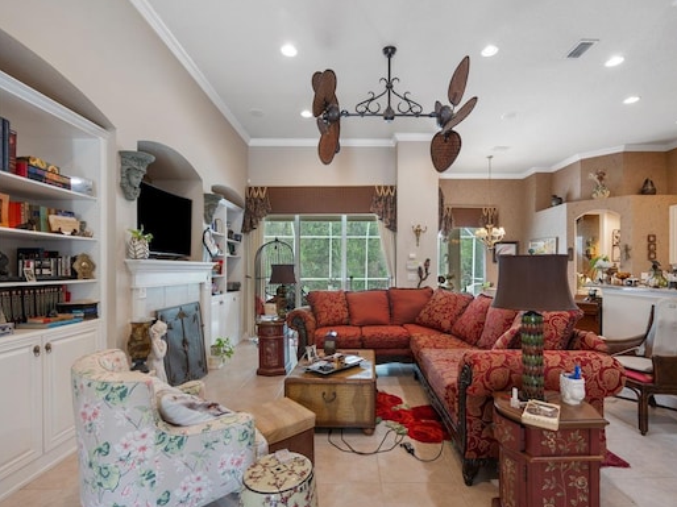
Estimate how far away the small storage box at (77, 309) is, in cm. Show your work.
Edge pixels: (56, 310), (99, 310)
Actual size ≈ 30.8 cm
Apparent size = 99 - 56 = 43 px
Focal length ≈ 330 px
Distance from the camera = focal length × actual size / apparent size = 330 × 30.8 / 43 = 236.4 cm
